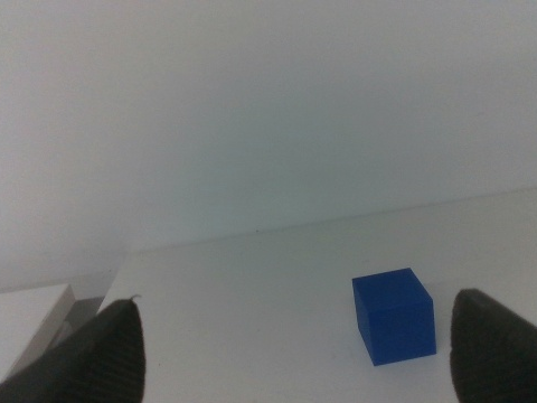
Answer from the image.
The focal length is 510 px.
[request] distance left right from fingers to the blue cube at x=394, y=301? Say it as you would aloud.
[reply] Eight centimetres right
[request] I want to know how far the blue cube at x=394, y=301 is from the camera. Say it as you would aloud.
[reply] Thirty-eight centimetres
